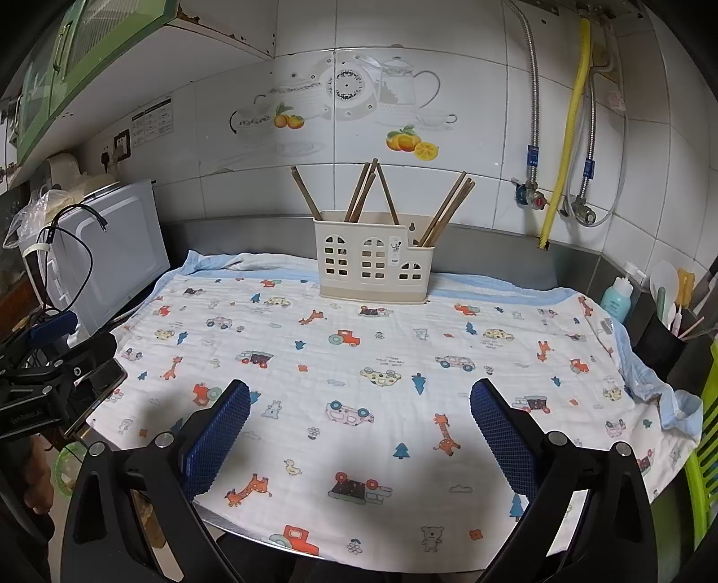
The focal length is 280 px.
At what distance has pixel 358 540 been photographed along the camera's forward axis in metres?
0.174

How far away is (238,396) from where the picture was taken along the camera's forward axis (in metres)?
0.100

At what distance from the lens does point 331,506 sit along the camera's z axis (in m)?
0.202

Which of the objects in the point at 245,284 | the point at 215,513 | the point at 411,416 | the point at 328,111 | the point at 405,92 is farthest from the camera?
the point at 245,284

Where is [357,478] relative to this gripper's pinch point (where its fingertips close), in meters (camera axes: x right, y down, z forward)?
(-0.001, 0.130, 0.099)

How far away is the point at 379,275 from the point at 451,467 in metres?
0.311

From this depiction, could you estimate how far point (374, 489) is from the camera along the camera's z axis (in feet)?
0.717

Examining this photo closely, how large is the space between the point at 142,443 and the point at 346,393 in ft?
0.880

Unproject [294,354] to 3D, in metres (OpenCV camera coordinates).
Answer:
(-0.089, 0.068, 0.372)

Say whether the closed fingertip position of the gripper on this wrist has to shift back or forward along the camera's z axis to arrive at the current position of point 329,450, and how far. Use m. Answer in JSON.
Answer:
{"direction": "forward", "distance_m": 0.126}

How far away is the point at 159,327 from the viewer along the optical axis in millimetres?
405

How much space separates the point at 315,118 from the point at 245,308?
38.4 cm

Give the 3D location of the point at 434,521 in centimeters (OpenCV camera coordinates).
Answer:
(6.9, 19.6, 18.6)

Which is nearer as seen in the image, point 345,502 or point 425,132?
point 345,502

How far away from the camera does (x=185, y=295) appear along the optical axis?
19.36 inches

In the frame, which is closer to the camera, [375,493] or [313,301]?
[375,493]

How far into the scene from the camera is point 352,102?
1.358 feet

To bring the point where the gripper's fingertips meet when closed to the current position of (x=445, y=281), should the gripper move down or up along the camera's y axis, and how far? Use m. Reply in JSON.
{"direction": "up", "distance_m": 0.083}

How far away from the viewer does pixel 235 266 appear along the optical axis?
577 mm

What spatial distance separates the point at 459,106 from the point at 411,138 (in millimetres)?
117

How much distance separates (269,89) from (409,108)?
10.98 inches

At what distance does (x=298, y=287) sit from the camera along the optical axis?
0.519m

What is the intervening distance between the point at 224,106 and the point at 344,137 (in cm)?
28.4

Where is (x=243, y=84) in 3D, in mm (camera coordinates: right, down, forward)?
(-237, -458, 397)

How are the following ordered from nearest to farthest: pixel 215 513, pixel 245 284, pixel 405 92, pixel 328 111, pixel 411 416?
pixel 215 513, pixel 411 416, pixel 405 92, pixel 328 111, pixel 245 284

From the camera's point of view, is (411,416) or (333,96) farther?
(333,96)

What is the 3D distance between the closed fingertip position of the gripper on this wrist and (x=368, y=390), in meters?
0.205
